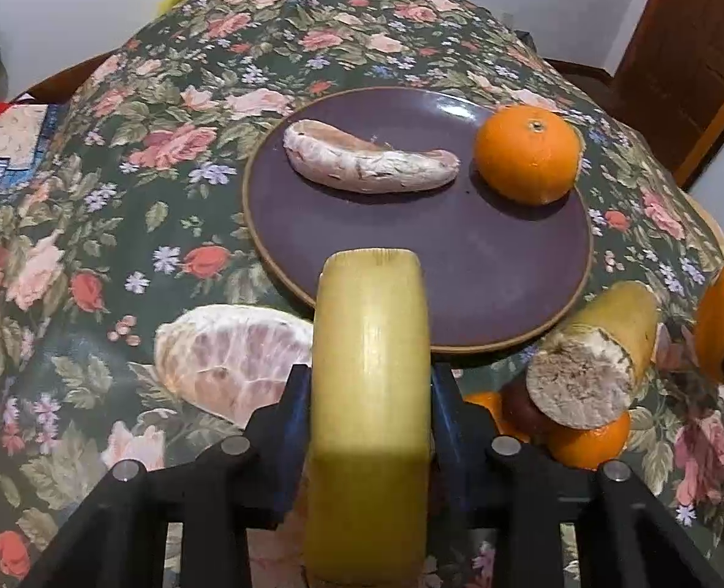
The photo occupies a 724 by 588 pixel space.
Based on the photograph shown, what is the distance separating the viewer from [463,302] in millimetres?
170

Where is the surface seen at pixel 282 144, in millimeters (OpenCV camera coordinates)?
(-47, -86, 203)

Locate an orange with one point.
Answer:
[528, 153]

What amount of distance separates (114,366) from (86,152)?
16.0 cm

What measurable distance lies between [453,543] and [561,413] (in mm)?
61

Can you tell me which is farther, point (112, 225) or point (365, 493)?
point (112, 225)

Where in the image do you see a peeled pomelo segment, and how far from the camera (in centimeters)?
[369,166], 18.1 centimeters

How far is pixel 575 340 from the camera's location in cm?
9.2

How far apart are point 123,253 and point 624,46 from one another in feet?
8.136

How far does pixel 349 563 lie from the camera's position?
8.4 cm

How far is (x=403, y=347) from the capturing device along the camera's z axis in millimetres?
103

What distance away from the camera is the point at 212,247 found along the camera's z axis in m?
0.173

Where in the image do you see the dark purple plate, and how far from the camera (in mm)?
[494, 264], 184 mm

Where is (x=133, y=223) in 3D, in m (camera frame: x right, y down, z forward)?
(-0.122, -0.037, 0.173)

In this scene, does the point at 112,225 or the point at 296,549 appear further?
the point at 112,225

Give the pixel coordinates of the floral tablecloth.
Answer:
(66, 251)

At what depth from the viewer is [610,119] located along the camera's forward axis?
300mm

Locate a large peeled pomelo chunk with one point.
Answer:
[233,352]

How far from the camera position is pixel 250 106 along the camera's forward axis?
0.250 meters

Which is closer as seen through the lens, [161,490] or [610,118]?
[161,490]

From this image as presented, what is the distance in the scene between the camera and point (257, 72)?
0.965 ft

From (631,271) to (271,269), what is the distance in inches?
8.01
